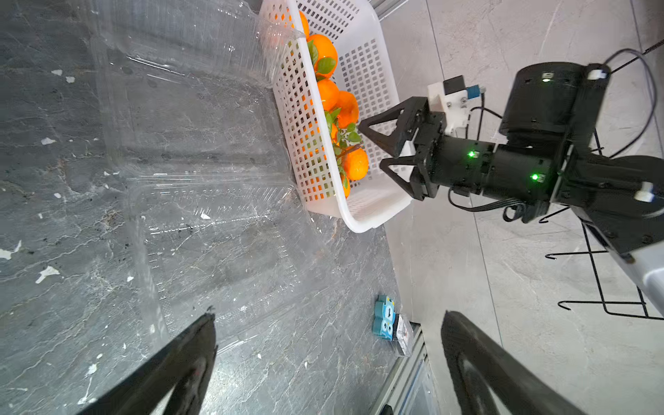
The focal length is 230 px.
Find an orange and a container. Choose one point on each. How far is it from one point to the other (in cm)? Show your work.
Orange: at (356, 160), depth ≈ 35.9 cm
Container: at (342, 19), depth ≈ 42.0 cm
Gap across the image ≈ 24.8 cm
Depth gap = 42.0 - 35.9 = 6.1 cm
Total distance = √(gap across the image² + depth gap²) = √(24.8² + 6.1²) = 25.5 cm
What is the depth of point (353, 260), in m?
0.434
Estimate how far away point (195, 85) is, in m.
0.262
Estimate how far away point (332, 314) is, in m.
0.369
